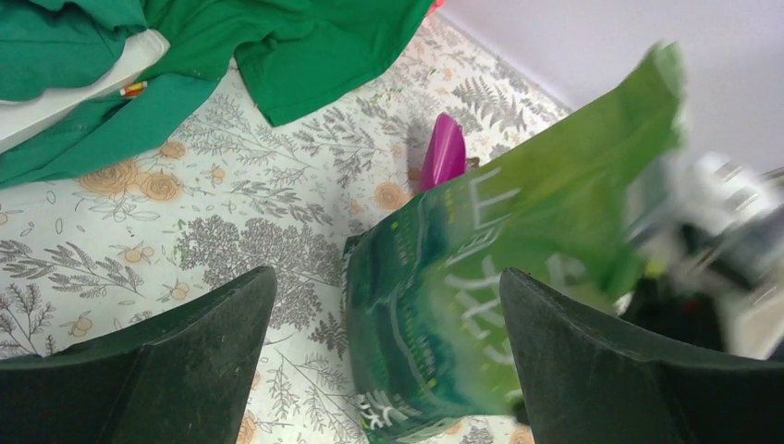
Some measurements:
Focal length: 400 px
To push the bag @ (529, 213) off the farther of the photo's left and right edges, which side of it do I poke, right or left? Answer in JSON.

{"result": "right"}

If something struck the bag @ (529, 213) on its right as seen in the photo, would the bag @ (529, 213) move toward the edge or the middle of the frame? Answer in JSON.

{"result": "the middle"}

